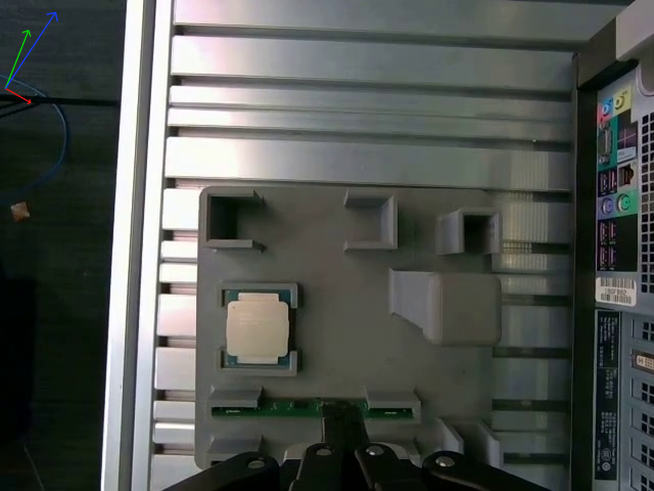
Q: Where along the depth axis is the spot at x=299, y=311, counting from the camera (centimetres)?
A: Approximately 29.8 cm
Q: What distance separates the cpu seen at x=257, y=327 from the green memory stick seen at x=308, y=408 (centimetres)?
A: Approximately 6.7 cm
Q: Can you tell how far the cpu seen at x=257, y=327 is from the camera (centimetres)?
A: Approximately 28.1 cm
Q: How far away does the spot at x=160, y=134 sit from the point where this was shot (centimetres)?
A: Approximately 30.5 cm
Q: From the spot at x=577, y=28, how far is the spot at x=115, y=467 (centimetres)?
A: Approximately 48.8 cm
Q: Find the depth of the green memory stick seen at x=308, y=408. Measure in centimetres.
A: Approximately 28.3 cm
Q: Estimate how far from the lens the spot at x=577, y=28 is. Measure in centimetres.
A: Approximately 31.2 cm
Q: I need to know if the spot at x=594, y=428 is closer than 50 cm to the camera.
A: Yes
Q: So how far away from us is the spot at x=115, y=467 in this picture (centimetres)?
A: Approximately 29.9 cm
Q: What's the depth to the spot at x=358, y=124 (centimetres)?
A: Approximately 30.9 cm
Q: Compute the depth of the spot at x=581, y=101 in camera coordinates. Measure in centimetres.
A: Approximately 29.4 cm
